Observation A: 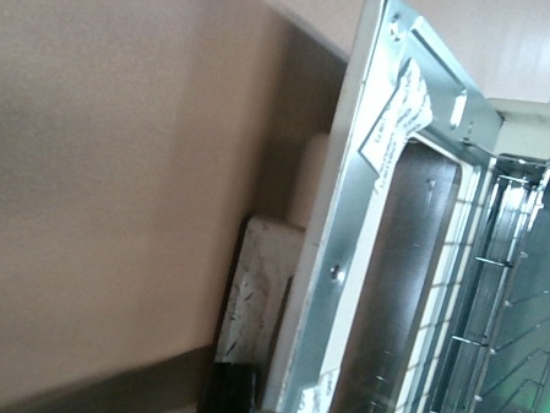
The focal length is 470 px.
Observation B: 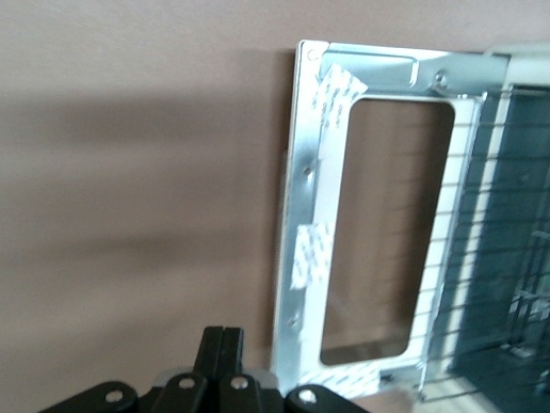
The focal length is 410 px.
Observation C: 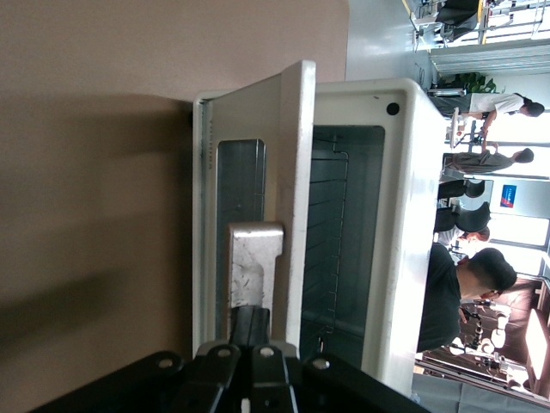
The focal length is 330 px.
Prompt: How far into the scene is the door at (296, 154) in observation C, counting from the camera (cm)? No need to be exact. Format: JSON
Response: {"value_cm": 16}

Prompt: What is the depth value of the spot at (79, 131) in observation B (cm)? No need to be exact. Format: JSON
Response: {"value_cm": 26}

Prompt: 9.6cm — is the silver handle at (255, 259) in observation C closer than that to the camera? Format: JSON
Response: {"value": false}

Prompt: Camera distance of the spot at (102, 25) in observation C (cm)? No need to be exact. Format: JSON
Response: {"value_cm": 24}

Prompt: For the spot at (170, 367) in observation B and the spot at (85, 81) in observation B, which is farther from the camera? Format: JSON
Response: {"value": "spot at (170, 367) in observation B"}

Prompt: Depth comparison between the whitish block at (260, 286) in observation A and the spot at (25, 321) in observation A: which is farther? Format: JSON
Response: {"value": "whitish block at (260, 286) in observation A"}

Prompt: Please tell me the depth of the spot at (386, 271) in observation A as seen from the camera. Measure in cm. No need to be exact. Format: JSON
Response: {"value_cm": 22}

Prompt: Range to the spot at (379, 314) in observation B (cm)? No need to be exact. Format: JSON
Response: {"value_cm": 40}

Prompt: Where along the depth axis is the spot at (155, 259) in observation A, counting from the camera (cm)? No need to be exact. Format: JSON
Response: {"value_cm": 14}

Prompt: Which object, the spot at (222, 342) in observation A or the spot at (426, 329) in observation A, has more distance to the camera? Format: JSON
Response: {"value": "spot at (426, 329) in observation A"}

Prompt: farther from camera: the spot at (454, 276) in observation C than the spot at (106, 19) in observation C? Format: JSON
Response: {"value": true}

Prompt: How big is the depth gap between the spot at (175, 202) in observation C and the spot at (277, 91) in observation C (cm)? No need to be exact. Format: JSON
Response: {"value_cm": 13}

